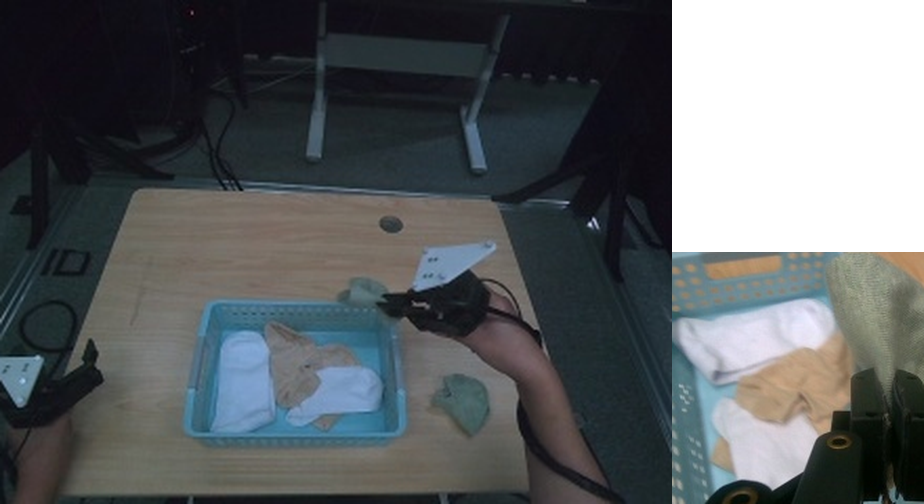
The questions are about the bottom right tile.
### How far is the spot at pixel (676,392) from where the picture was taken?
0.32m

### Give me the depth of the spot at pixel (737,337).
0.35m

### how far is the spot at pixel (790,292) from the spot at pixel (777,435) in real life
0.19m

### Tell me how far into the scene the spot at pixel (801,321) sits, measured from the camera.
0.37m

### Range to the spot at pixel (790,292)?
0.38m

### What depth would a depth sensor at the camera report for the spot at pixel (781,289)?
0.37m

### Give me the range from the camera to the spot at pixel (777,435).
0.28m

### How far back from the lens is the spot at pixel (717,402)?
0.32m

